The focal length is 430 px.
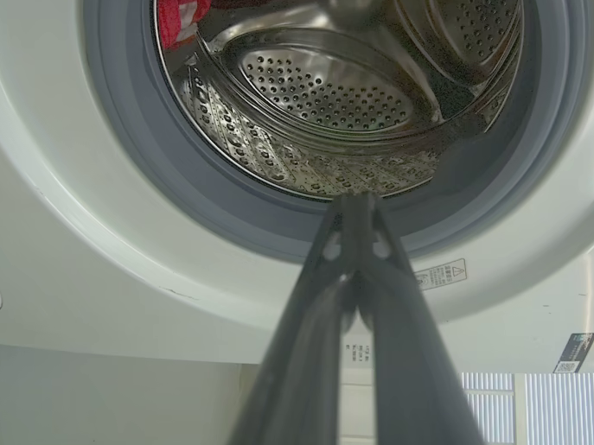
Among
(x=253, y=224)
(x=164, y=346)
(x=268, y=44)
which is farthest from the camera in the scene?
(x=268, y=44)

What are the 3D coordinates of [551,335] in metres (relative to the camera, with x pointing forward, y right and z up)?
(0.388, 0.242, -0.110)

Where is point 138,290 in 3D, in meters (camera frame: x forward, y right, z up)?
(0.435, -0.146, -0.063)

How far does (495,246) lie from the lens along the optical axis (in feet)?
1.167

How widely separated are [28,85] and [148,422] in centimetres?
90.2

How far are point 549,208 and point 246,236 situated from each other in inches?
10.21

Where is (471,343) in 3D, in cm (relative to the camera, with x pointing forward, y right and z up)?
(41.0, 17.0, -11.9)

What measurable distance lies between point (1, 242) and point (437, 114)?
58.6 cm

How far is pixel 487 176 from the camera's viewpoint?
0.327 meters

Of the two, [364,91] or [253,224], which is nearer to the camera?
[253,224]

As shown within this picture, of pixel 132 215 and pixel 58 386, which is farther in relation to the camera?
pixel 58 386

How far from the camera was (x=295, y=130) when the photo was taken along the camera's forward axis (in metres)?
0.734

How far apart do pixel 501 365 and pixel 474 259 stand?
0.135m

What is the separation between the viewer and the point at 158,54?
0.389 metres

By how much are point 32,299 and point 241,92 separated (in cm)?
41.5

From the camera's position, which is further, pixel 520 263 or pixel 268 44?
pixel 268 44

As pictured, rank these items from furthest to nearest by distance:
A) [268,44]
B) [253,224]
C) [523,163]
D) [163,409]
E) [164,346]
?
1. [163,409]
2. [268,44]
3. [164,346]
4. [253,224]
5. [523,163]

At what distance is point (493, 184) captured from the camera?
31.8cm

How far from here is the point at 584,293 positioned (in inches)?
13.78

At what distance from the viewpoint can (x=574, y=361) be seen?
0.409 m

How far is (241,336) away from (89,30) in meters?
0.302

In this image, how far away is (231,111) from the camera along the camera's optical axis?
27.10 inches

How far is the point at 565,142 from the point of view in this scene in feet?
0.941
